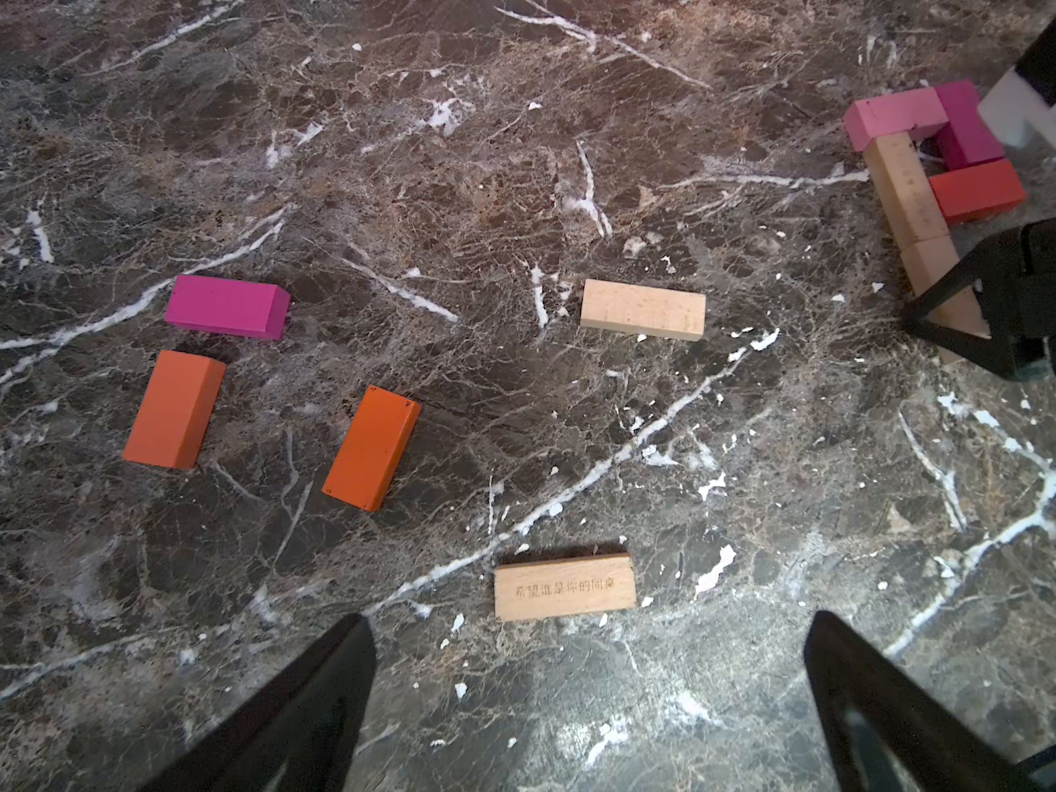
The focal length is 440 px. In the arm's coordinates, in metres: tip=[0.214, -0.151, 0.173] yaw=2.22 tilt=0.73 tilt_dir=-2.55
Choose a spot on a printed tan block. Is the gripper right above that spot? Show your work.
Printed tan block: pixel (564, 587)
Spot straight below the gripper: (571, 559)
Error right in the image ≈ -0.004 m
Error up in the image ≈ -0.013 m
Image right, in the arm's axes = (cos(yaw), sin(yaw)) = (cos(2.22), sin(2.22)) = (-0.605, 0.797)
Image up, in the arm's axes = (-sin(yaw), cos(yaw)) = (-0.797, -0.605)
Move = error right × image right + error up × image up = -0.004 × (-0.605, 0.797) + (-0.013) × (-0.797, -0.605) = (0.013, 0.005) m
Target = tip + move = (0.214, -0.151) + (0.013, 0.005) = (0.227, -0.146) m
Length of the move = √(0.013² + 0.005²) = 0.014 m
Lined up (within 0.02 m)? 0.014 < 0.02, so yes
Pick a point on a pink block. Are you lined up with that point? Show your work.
Pink block: pixel (894, 117)
Spot straight below the gripper: (571, 559)
Error right in the image ≈ 0.222 m
Error up in the image ≈ 0.267 m
Image right, in the arm's axes = (cos(yaw), sin(yaw)) = (cos(2.22), sin(2.22)) = (-0.605, 0.797)
Image up, in the arm's axes = (-sin(yaw), cos(yaw)) = (-0.797, -0.605)
Move = error right × image right + error up × image up = 0.222 × (-0.605, 0.797) + 0.267 × (-0.797, -0.605) = (-0.347, 0.015) m
Target = tip + move = (0.214, -0.151) + (-0.347, 0.015) = (-0.133, -0.136) m
Length of the move = √((-0.347)² + 0.015²) = 0.347 m
Lined up (within 0.02 m)? 0.347 ≥ 0.02, so no
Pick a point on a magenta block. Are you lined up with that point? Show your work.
Magenta block: pixel (227, 306)
Spot straight below the gripper: (571, 559)
Error right in the image ≈ -0.204 m
Error up in the image ≈ 0.135 m
Image right, in the arm's axes = (cos(yaw), sin(yaw)) = (cos(2.22), sin(2.22)) = (-0.605, 0.797)
Image up, in the arm's axes = (-sin(yaw), cos(yaw)) = (-0.797, -0.605)
Move = error right × image right + error up × image up = -0.204 × (-0.605, 0.797) + 0.135 × (-0.797, -0.605) = (0.016, -0.244) m
Target = tip + move = (0.214, -0.151) + (0.016, -0.244) = (0.230, -0.395) m
Length of the move = √(0.016² + (-0.244)²) = 0.245 m
Lined up (within 0.02 m)? 0.245 ≥ 0.02, so no
